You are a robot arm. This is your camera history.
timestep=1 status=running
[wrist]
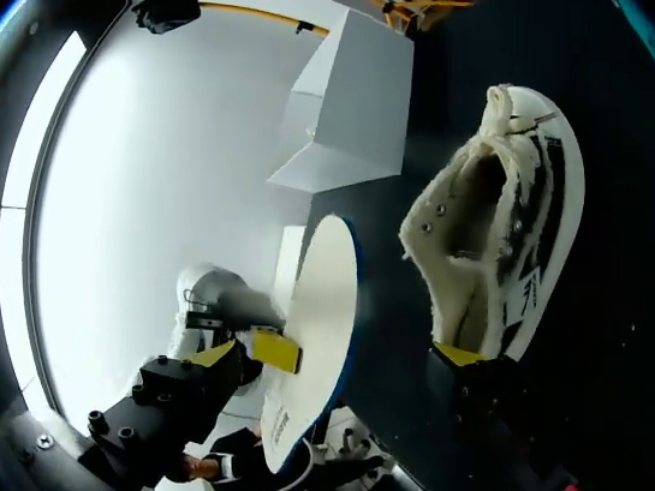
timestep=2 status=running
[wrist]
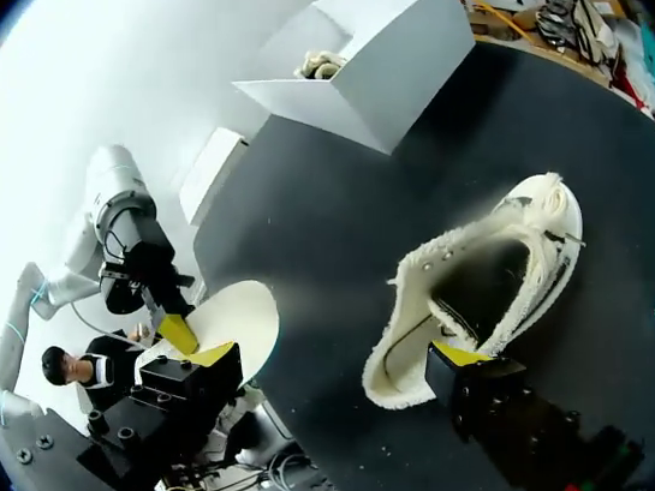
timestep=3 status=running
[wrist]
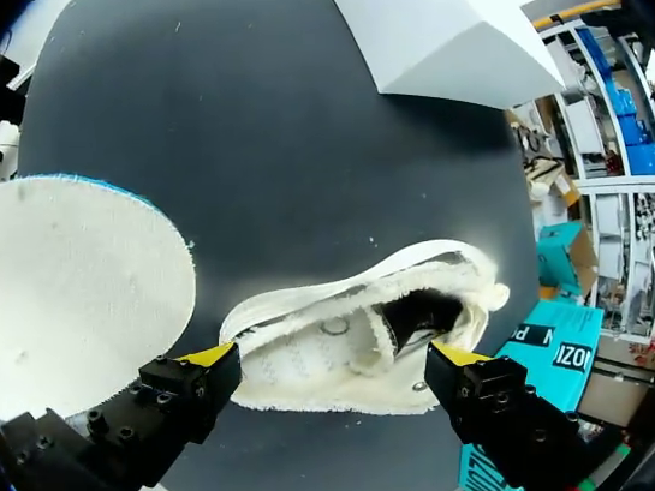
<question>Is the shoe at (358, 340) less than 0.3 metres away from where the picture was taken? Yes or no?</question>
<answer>yes</answer>
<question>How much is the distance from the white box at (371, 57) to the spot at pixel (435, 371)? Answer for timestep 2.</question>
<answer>around 0.28 metres</answer>
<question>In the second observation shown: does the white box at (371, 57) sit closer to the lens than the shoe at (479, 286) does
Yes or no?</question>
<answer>no</answer>
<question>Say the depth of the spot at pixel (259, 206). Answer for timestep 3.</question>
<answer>around 0.18 metres</answer>
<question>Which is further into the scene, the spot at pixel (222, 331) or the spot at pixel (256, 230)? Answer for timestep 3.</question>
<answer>the spot at pixel (256, 230)</answer>
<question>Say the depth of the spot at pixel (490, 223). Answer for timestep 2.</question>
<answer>around 0.15 metres</answer>
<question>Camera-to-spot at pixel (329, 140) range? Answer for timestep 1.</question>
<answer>around 0.31 metres</answer>
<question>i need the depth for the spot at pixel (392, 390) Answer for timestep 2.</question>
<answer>around 0.21 metres</answer>
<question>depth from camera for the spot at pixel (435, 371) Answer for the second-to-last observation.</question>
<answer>around 0.09 metres</answer>
